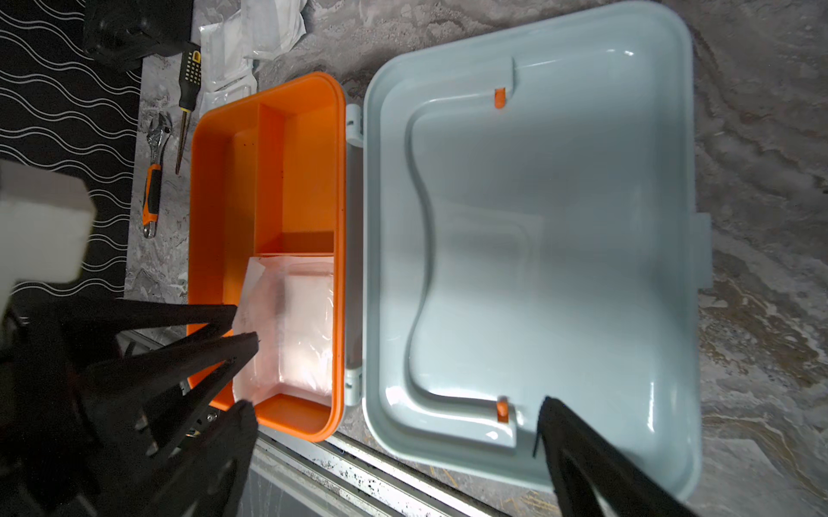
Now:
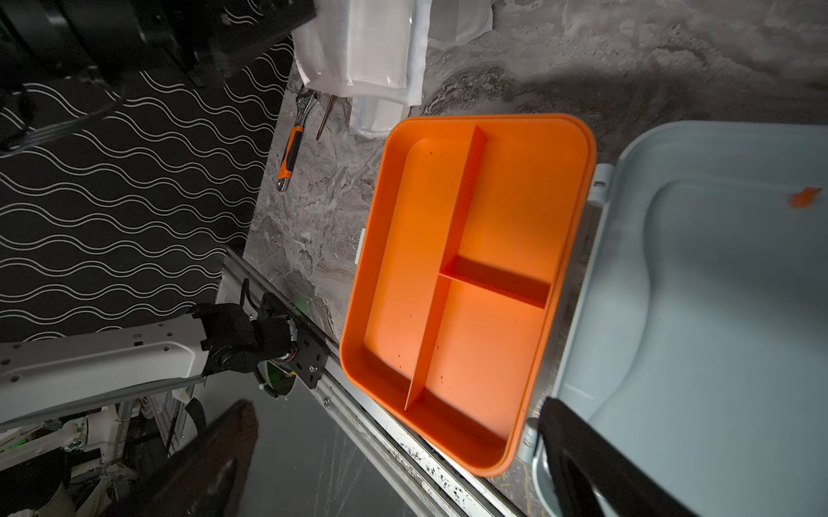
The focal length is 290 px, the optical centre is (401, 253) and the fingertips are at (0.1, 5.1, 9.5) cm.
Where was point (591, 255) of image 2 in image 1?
[364, 191]
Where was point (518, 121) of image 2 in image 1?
[287, 89]
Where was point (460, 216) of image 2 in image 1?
[271, 196]
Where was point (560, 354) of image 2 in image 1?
[361, 291]
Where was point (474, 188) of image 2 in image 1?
[282, 166]
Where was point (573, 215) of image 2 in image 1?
[338, 157]
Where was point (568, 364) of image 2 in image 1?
[372, 302]
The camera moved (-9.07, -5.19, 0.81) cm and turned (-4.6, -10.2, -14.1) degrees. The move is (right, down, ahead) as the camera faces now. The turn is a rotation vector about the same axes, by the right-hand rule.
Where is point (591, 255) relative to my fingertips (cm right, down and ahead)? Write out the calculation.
In image 1: (364, 191)
Lens distortion: small
With the camera's turn undone = (364, 191) rotated by (4.6, 10.2, 14.1) degrees = (435, 166)
Shift in x = 435 - 591 = -156 px
Pixels from centre = 435 - 401 = 34 px
Depth = (focal length * move right - pixels from centre * move ahead) / shift = (290 * (-9.07) - 34 * 0.81) / (-156) = (-2630.3 - 27.54) / (-156) = -2657.84 / (-156) = 17.0 cm
Right of the camera = (x - centre x) * depth / focal length = (591 - 401) * 17.0 / 290 = 11.1 cm
Down from the camera = (y - centre y) * depth / focal length = (255 - 253) * 17.0 / 290 = 0.1 cm
From the fingertips = (right, down, depth) - fingertips = (11.1, 0.1, 17.0) - (0.1, 5.1, 9.5) = (11.0, -5.0, 7.5) cm
Would the fingertips close on that exact spot? no
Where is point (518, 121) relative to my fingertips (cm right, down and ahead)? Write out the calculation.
In image 1: (287, 89)
Lens distortion: small
With the camera's turn undone = (287, 89) rotated by (4.6, 10.2, 14.1) degrees = (384, 47)
Shift in x = 384 - 518 = -134 px
Pixels from centre = 384 - 401 = -17 px
Depth = (focal length * move right - pixels from centre * move ahead) / shift = (290 * (-9.07) - (-17) * 0.81) / (-134) = (-2630.3 - (-13.77)) / (-134) = -2616.53 / (-134) = 19.5 cm
Right of the camera ≈ 7.9 cm
Down from the camera ≈ -8.3 cm
From the fingertips = (right, down, depth) - fingertips = (7.9, -8.3, 19.5) - (0.1, 5.1, 9.5) = (7.8, -13.4, 10.0) cm
Would the fingertips close on that exact spot? no
